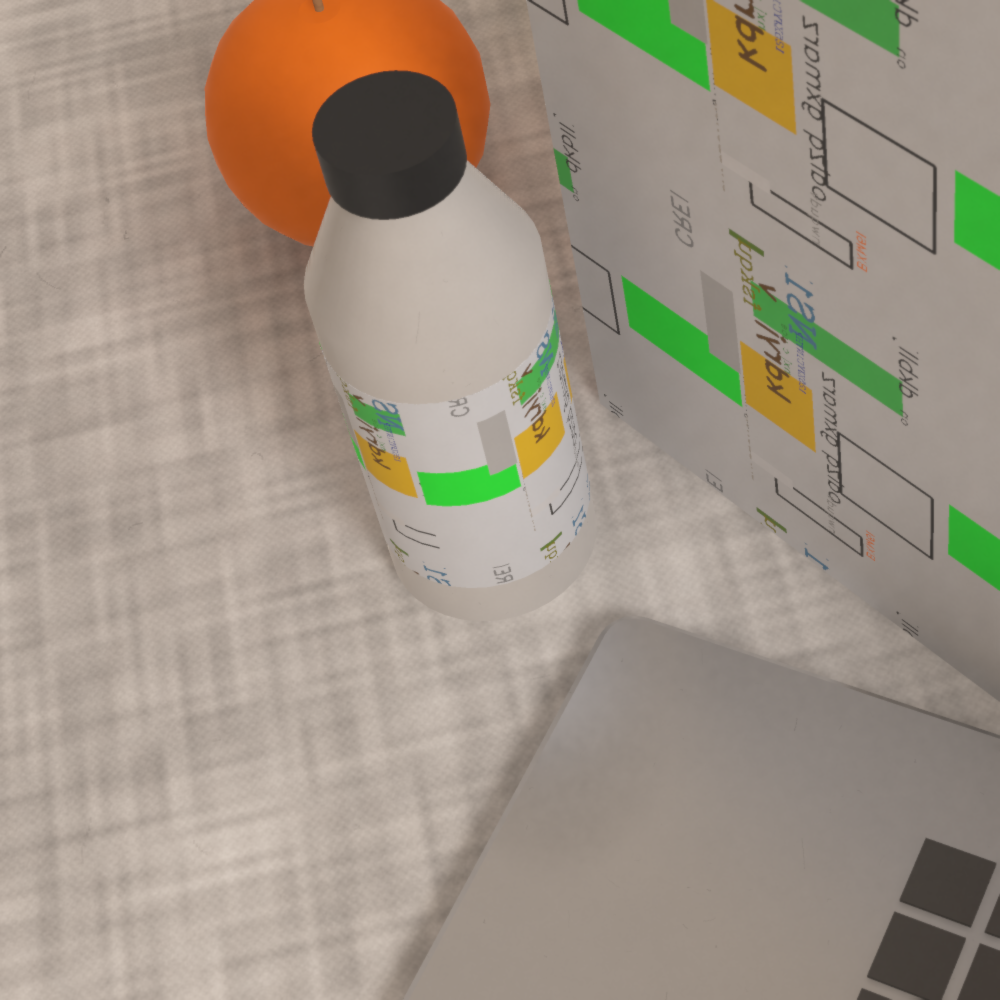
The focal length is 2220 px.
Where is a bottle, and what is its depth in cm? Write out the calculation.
Position in the image: (446, 356)
Endpoints: (332, 380), (554, 310)
Size in the image = √((554 − 332)² + (380 − 310)²) = 233 px
Real size ≈ 5.2 cm
Distance from the camera = focal length × real size / size in the image = 2220 × 5.2 / 233 = 49.5 cm
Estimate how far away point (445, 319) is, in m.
0.466
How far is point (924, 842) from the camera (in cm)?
48.4
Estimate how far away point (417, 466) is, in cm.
50.2
